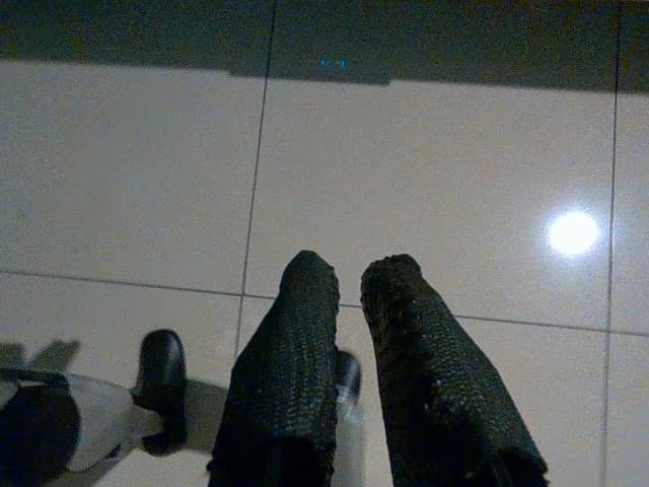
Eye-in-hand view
From this vantage point, how far off is the surface at <388, 148>, in centimeters? Answer: 68.9 cm
the depth at the surface at <81, 319>, in centimeters? Answer: 68.0 cm
What is the direct line distance between the surface at <508, 146> and the surface at <81, 319>, in centimeters? Answer: 76.7 cm
What distance is the surface at <187, 346> from the camera at, in centimeters? Answer: 66.6 cm
Depth estimate for the surface at <508, 146>, please. [centimeters] Answer: 68.4 cm
What's the distance to the surface at <37, 359> from the camera position, in centimeters? Answer: 67.4 cm
